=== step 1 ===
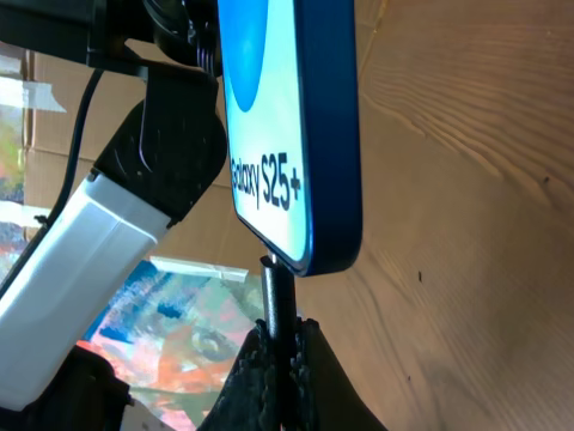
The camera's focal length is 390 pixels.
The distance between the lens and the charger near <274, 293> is 8 centimeters.
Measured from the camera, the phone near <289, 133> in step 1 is 6 centimeters away.
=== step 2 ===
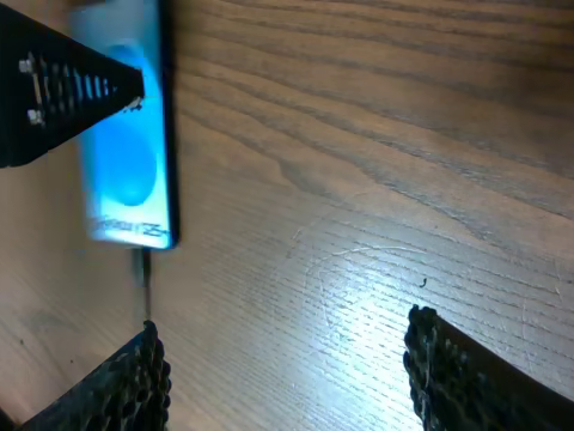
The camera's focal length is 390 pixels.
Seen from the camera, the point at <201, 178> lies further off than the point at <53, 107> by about 6 centimeters.
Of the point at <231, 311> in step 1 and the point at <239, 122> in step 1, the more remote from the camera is the point at <231, 311> in step 1.
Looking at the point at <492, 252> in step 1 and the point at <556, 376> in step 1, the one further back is the point at <492, 252> in step 1.
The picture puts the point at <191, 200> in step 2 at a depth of 24 centimeters.
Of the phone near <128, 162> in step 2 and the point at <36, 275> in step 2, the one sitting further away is the point at <36, 275> in step 2.
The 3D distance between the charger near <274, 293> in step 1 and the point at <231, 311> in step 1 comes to 99 centimeters.
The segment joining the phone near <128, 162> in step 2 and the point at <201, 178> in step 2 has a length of 5 centimeters.
